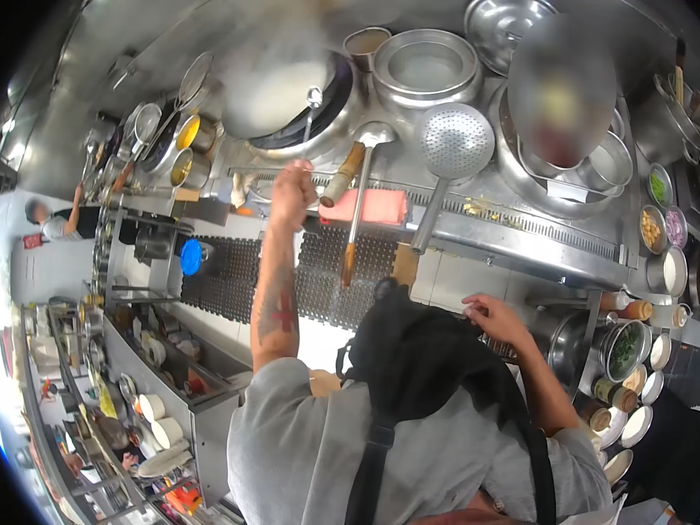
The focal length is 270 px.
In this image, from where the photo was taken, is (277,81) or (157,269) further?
(157,269)

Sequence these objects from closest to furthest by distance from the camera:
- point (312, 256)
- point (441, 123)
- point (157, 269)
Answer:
point (441, 123), point (312, 256), point (157, 269)

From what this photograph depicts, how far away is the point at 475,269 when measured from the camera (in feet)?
4.450

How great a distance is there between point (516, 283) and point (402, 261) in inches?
26.44

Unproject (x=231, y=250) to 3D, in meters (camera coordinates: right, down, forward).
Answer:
(-0.913, -0.094, 1.913)

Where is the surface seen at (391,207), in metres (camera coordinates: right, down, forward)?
(0.107, -0.146, 0.690)

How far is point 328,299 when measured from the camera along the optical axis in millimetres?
1598

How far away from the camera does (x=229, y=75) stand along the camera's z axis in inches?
28.28

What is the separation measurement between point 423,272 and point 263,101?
1152 millimetres

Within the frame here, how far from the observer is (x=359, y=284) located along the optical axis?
1.510 m

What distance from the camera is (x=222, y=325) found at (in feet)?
5.803

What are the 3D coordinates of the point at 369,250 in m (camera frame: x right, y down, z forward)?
(0.113, -0.067, 1.535)

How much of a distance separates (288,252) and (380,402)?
29.8 centimetres

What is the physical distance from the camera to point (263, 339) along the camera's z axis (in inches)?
16.41

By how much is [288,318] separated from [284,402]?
21.2 cm

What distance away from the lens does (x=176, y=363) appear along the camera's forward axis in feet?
4.472

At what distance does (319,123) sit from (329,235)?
853mm

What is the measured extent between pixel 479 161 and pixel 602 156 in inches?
21.69

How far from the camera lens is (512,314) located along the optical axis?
0.430 metres

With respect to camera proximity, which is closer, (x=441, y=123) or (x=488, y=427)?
(x=488, y=427)

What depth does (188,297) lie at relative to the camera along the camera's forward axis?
6.627ft

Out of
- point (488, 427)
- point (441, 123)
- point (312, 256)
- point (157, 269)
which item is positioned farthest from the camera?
point (157, 269)
